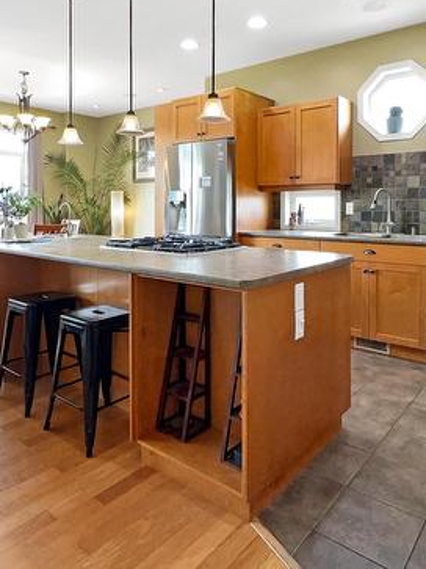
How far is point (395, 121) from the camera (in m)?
4.16
